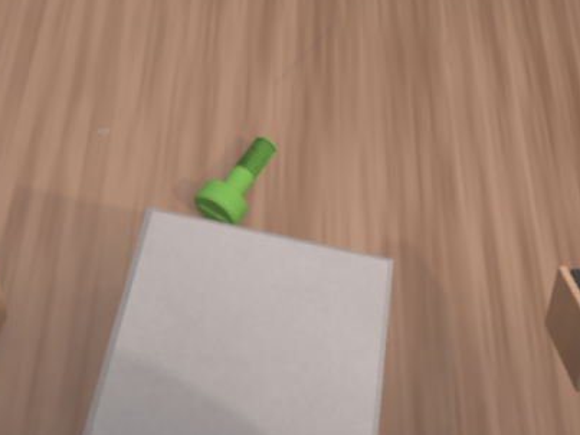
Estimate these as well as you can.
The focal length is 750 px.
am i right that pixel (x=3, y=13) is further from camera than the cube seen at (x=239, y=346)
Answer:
Yes
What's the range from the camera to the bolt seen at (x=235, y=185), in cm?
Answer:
Approx. 17.0 cm
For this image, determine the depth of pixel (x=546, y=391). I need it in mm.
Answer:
Approx. 169 mm
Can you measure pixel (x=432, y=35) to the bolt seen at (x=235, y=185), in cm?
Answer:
Approx. 8.2 cm
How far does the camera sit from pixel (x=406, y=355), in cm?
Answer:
Approx. 16.8 cm
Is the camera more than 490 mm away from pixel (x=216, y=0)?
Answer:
No
